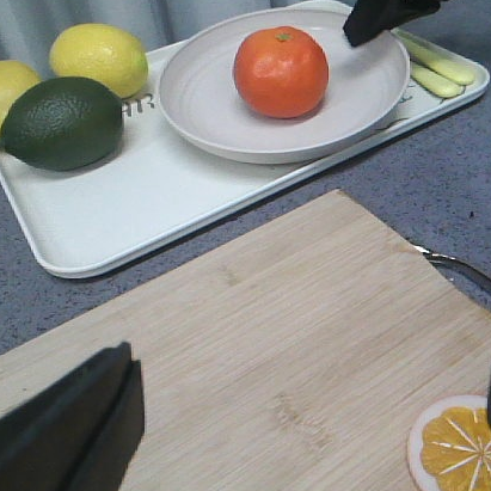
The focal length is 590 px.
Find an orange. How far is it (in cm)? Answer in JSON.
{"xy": [280, 62], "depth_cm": 43.3}
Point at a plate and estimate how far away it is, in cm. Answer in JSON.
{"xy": [202, 104], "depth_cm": 50.6}
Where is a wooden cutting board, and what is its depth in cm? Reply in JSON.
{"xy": [295, 348], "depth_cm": 29.4}
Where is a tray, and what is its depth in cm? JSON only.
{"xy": [91, 220], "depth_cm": 39.8}
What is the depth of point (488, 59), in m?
0.536
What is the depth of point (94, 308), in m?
0.322
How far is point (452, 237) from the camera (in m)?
0.366
